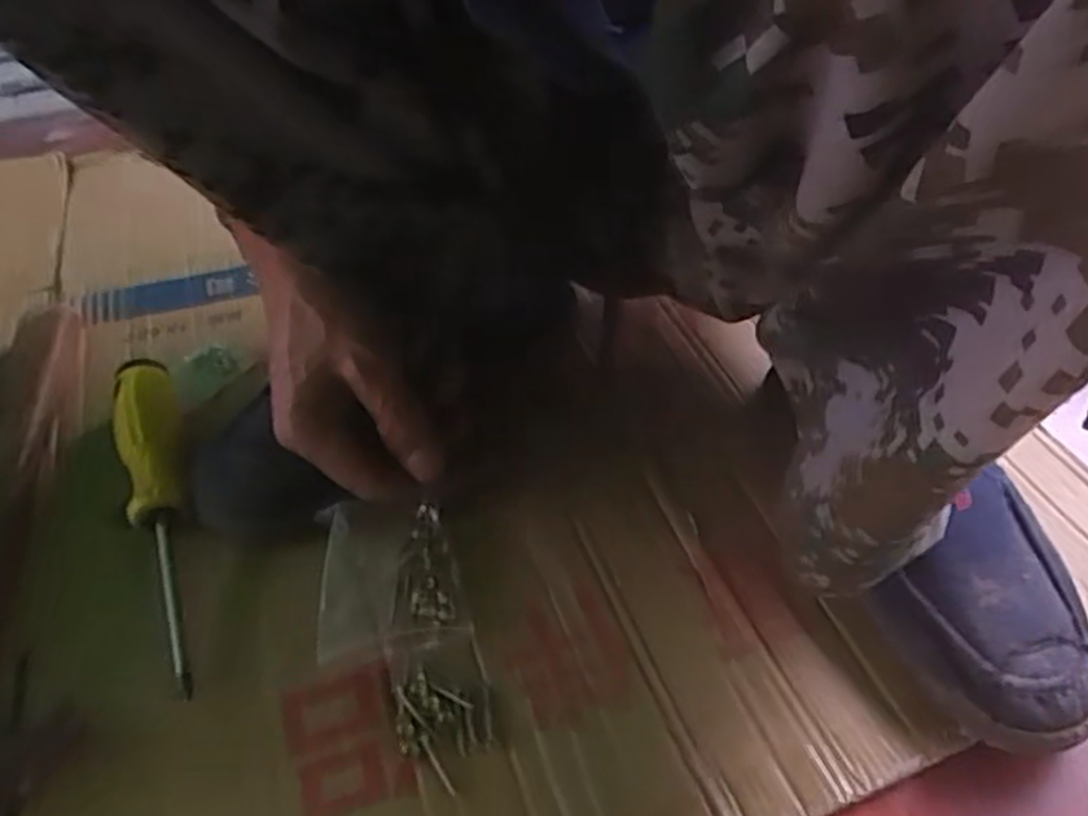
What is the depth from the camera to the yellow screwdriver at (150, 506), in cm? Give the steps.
Opposite edges: (167, 368), (178, 688)
True size across the view ≈ 16.1 cm
Size in pixels = sqrt((178 - 167)^2 + (688 - 368)^2) = 320 px
Focal length ≈ 840 px
Distance = focal length * true size / size in pixels = 840 * 16.1 / 320 = 42.3 cm
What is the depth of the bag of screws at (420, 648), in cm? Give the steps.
Opposite edges: (375, 507), (451, 795)
True size across the view ≈ 13.8 cm
Size in pixels = sqrt((451 - 375)^2 + (795 - 507)^2) = 298 px
Distance = focal length * true size / size in pixels = 840 * 13.8 / 298 = 38.9 cm
